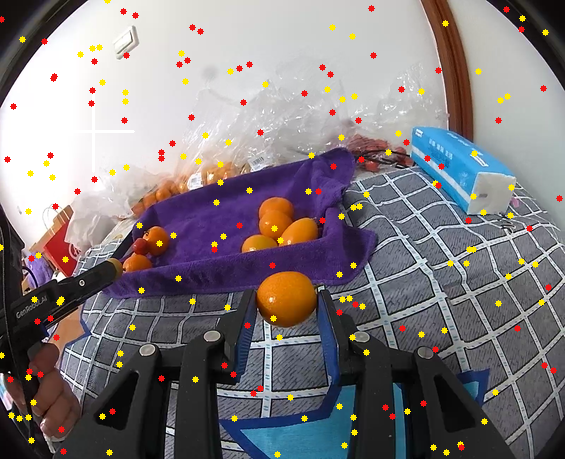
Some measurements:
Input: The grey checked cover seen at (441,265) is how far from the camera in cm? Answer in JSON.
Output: {"result_cm": 15}
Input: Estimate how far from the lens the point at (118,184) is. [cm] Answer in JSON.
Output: {"result_cm": 36}
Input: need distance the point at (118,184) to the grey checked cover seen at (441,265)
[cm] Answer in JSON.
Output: {"result_cm": 56}
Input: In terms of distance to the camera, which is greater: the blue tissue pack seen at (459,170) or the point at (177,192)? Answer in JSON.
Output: {"result": "point at (177,192)"}
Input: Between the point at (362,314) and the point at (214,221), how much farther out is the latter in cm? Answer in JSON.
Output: {"result_cm": 17}
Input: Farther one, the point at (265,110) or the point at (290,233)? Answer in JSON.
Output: {"result": "point at (265,110)"}
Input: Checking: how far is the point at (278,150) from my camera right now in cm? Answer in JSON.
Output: {"result_cm": 36}
